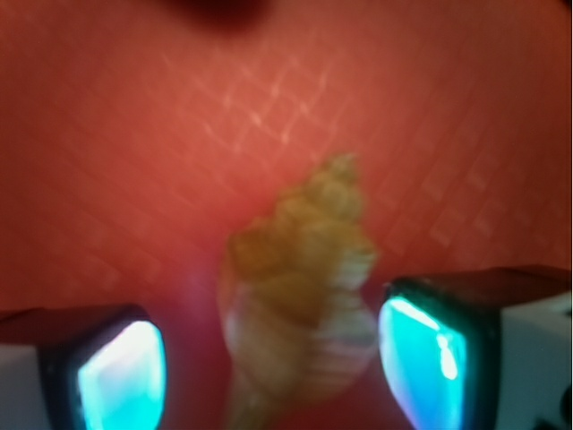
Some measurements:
Query: How far does the surface at (131, 30) sit from the surface at (193, 275)? Round it.
Result: 3 in.
Query: I need the actual distance from the surface at (55, 125) to the surface at (483, 186), not the on-screen one. Round it.
Result: 5 in.
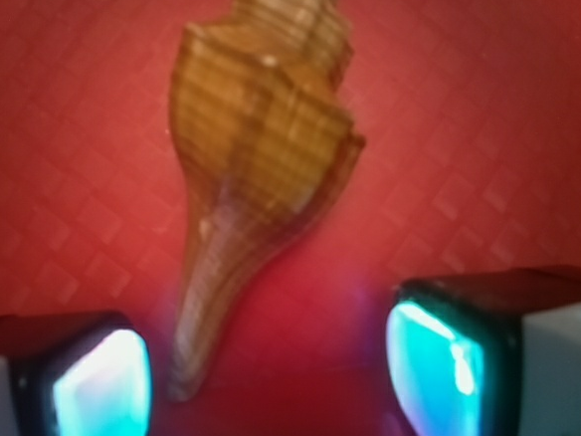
Query: How far does the surface at (486, 63) sit from the surface at (94, 76)? Round it.
Result: 3 in.
Query: I need the actual distance from the surface at (179, 344) to the surface at (397, 270), not the on-screen one. Round it.
Result: 2 in.
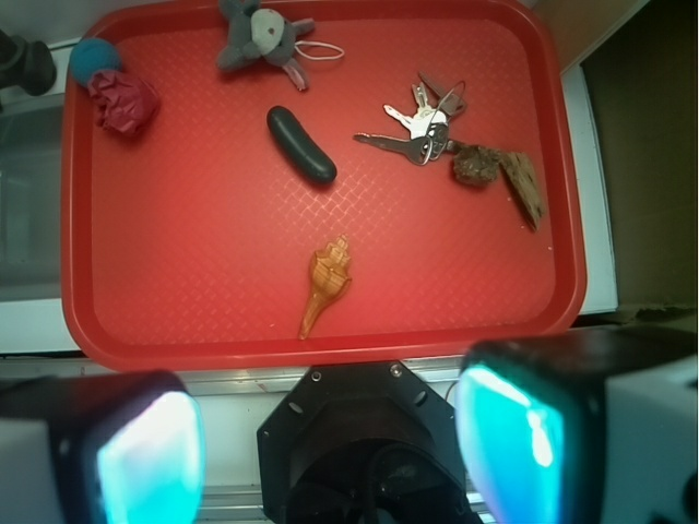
Query: How far does the surface at (541, 141) sit from the surface at (244, 197)? Round it.
Result: 10 in.
Query: I need the actual distance from the surface at (592, 322) to the surface at (635, 34), not the on-screen one. Round it.
Result: 9 in.
